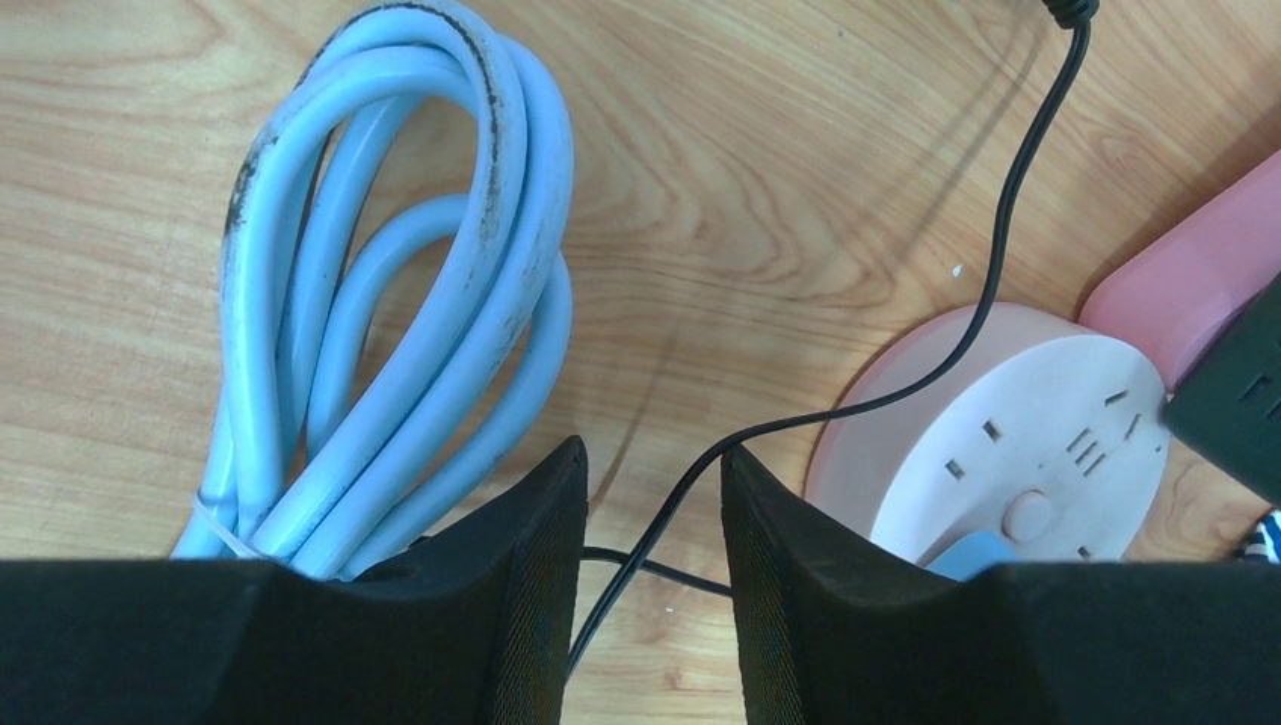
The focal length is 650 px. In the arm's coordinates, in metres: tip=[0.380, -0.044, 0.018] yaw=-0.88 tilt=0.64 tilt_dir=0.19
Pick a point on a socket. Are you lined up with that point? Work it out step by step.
Socket: pixel (1020, 452)
Spot straight below the gripper: (637, 436)
Gap right in the image ≈ 0.090 m
Gap up in the image ≈ -0.004 m
Image right, in the arm's axes = (cos(yaw), sin(yaw)) = (cos(-0.88), sin(-0.88)) = (0.637, -0.771)
Image up, in the arm's axes = (-sin(yaw), cos(yaw)) = (0.771, 0.637)
Move = gap right × image right + gap up × image up = 0.090 × (0.637, -0.771) + (-0.004) × (0.771, 0.637) = (0.054, -0.072) m
New position = tip + move = (0.380, -0.044) + (0.054, -0.072) = (0.434, -0.116) m
Distance to move = √(0.054² + (-0.072)²) = 0.090 m
Lined up (within 0.02 m)? 0.090 ≥ 0.02, so no
